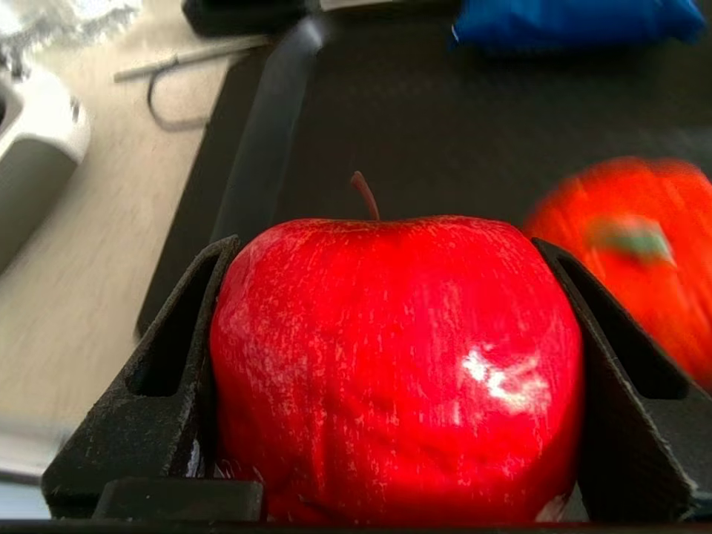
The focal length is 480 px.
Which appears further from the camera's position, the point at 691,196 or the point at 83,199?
the point at 83,199

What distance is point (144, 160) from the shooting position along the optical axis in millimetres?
330

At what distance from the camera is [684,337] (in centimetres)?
14.8

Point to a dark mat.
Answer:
(464,111)

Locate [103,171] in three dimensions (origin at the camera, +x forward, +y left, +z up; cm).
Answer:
(33.0, 17.7, 6.7)

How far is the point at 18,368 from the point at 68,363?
0.102ft

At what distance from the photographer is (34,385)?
9.95 inches

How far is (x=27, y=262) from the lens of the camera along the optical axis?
0.977ft

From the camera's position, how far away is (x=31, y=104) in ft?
0.911

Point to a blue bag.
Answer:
[575,18]

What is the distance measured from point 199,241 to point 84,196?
13.2 centimetres

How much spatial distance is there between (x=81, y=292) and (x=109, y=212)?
5.9cm

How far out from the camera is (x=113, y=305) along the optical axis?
271 mm

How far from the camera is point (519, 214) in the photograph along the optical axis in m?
0.239

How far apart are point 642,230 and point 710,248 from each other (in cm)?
1.9

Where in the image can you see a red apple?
(397, 364)

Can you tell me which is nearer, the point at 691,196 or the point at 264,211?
the point at 691,196

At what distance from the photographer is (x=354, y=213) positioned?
26.0cm

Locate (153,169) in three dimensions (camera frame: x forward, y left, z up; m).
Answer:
(0.324, 0.139, 0.067)
